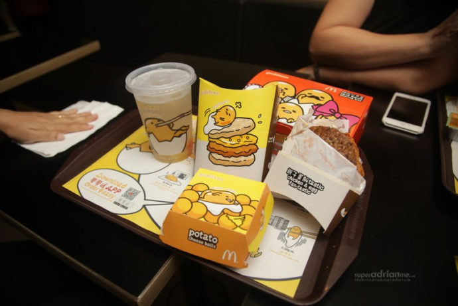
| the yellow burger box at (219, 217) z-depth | 35.3 centimeters |
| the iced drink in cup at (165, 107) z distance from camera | 45.0 centimeters |
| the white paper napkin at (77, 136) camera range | 56.3 centimeters |
